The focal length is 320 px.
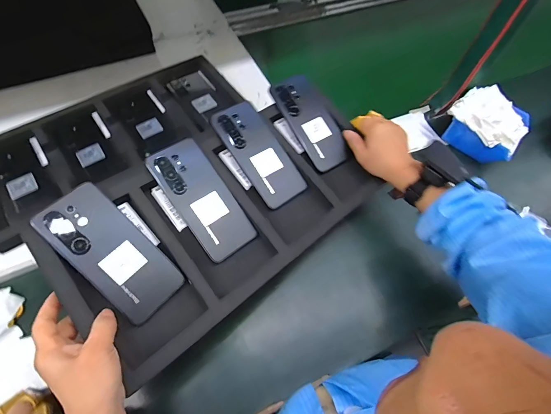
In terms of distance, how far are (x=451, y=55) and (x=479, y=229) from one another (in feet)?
2.761

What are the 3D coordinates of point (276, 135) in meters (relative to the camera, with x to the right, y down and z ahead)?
(0.001, -0.117, 0.517)

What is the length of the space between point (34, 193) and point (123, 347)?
0.341 meters

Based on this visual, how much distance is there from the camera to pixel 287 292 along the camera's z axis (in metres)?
0.499

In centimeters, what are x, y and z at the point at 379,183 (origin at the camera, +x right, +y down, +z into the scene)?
(17.3, -3.9, 53.0)

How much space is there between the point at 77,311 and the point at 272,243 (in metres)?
0.241

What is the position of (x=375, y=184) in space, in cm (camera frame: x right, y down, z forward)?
(16.8, -3.8, 53.2)

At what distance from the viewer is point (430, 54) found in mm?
1060

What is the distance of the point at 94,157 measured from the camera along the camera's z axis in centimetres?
56.8

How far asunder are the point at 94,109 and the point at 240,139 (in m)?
0.340

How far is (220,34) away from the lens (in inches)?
31.60

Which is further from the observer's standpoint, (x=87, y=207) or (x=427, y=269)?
(x=427, y=269)

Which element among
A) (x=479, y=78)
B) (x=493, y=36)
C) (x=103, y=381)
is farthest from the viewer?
(x=479, y=78)

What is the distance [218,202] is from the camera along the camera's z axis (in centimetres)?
44.4

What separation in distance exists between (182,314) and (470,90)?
0.716 m

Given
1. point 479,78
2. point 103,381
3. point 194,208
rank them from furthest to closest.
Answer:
point 479,78 > point 194,208 > point 103,381

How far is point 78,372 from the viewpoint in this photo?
11.83 inches

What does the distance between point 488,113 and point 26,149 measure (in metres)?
0.862

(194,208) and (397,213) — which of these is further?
(397,213)

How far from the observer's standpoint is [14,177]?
1.773ft

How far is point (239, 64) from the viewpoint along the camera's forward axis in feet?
2.452

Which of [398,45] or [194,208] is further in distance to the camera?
[398,45]

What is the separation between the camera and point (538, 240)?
0.362 meters
